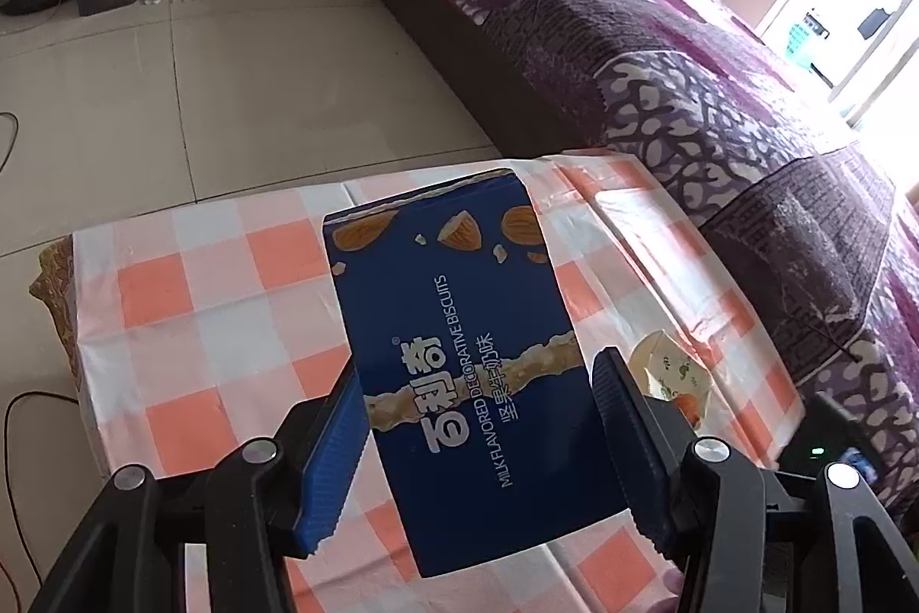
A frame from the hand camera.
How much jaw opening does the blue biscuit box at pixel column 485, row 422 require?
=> Best guess: 2.1 in.
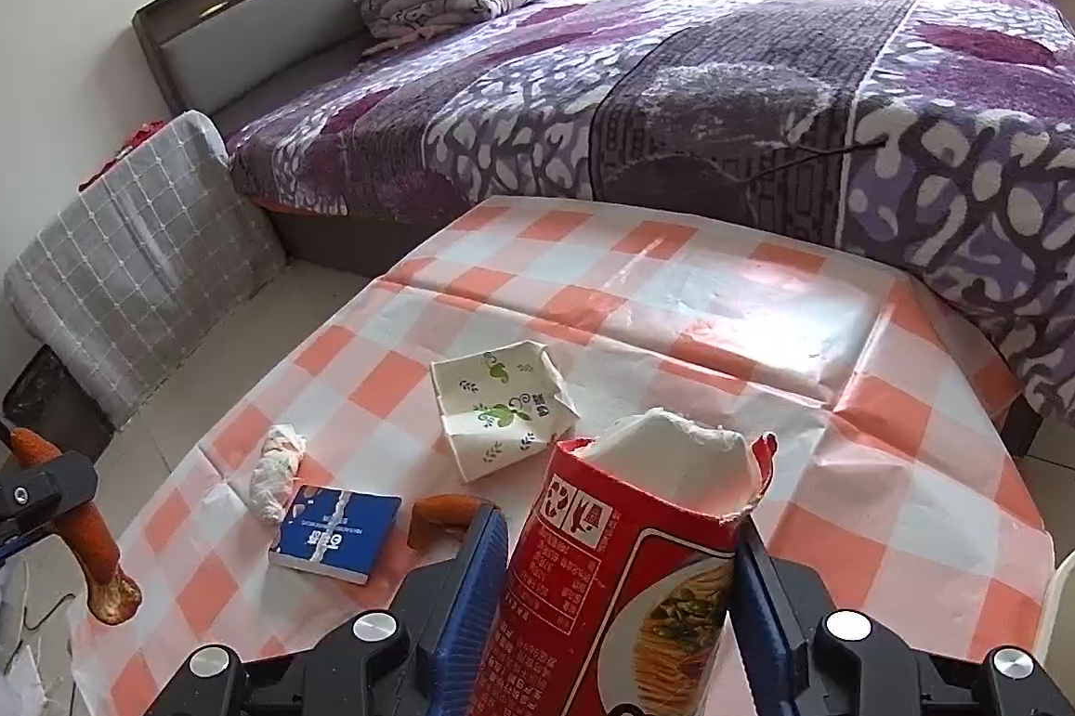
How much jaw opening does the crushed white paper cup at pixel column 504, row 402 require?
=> Best guess: 3.0 in.
